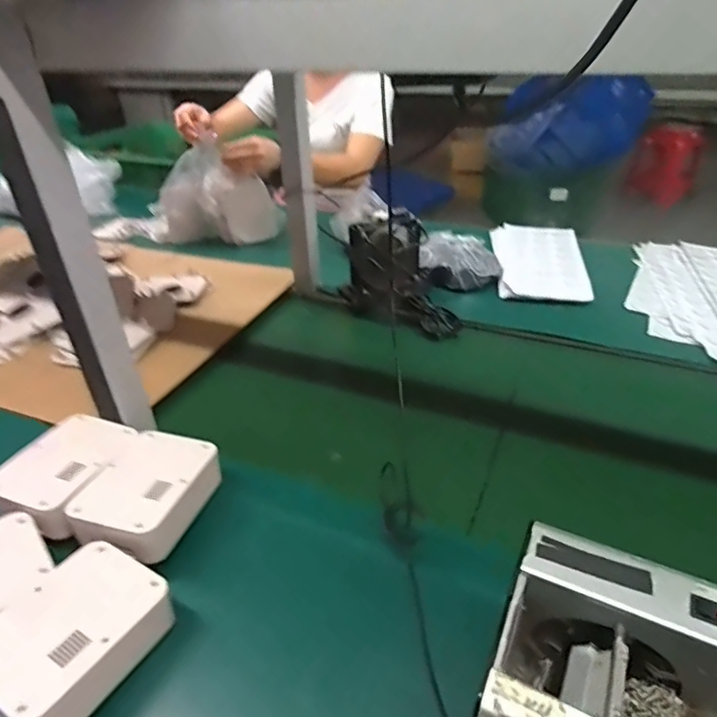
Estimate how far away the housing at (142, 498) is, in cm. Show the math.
Edges: (82, 544), (190, 438)
True span: about 15.2 cm
Span in pixels = sqrt((190 - 82)^2 + (544 - 438)^2) = 151 px
Focal length: about 520 px
Depth = focal length * true span / span in pixels = 520 * 15.2 / 151 = 52.3 cm
